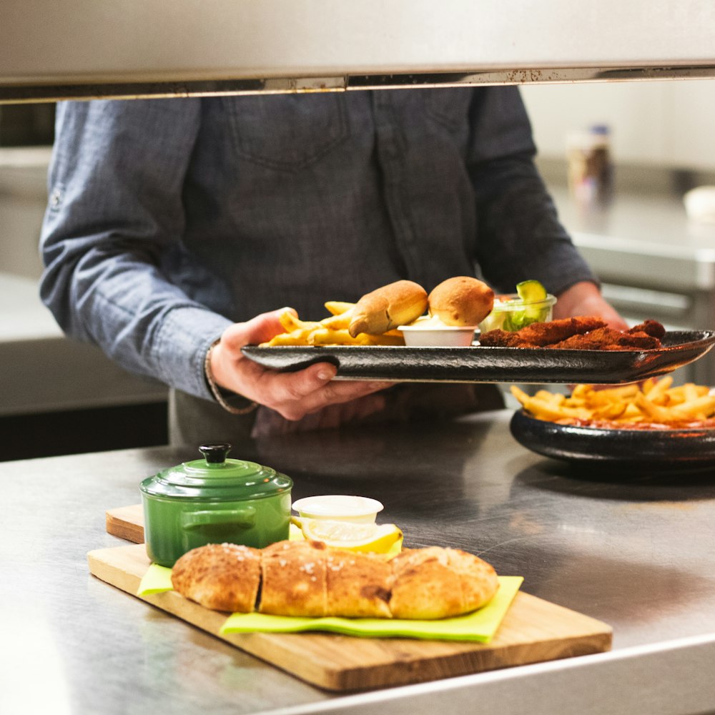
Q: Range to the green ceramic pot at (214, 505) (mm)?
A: Approximately 1357 mm.
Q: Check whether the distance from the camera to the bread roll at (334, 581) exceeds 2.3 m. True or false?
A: false
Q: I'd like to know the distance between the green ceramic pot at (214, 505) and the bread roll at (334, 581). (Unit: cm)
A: They're about 13.5 cm apart.
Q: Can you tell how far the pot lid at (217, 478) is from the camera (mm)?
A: 1370 mm from the camera.
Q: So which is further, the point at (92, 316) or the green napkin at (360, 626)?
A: The point at (92, 316).
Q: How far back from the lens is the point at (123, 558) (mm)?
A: Roughly 1398 mm.
